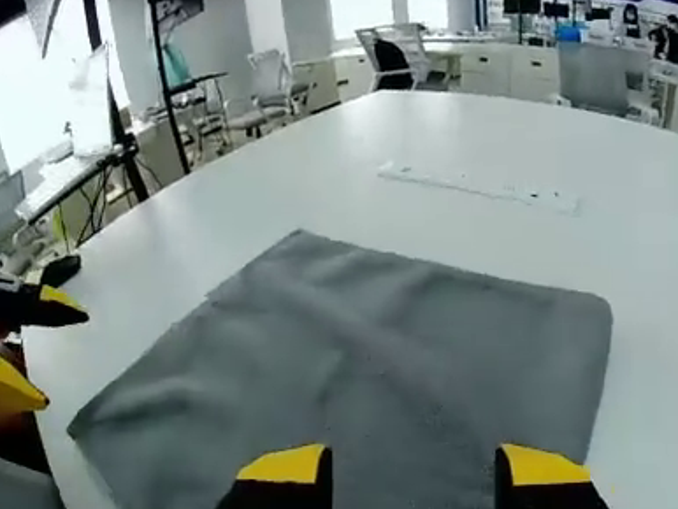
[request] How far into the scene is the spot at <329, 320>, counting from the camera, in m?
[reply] The spot at <329, 320> sits about 0.31 meters away.
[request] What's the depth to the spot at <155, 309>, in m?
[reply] Depth: 0.39 meters.
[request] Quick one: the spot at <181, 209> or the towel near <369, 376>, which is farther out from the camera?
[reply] The spot at <181, 209> is farther.
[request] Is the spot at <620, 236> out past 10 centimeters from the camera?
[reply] Yes.
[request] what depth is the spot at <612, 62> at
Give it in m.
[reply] Roughly 1.70 meters from the viewpoint.
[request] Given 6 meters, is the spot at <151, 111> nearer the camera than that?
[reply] Yes.
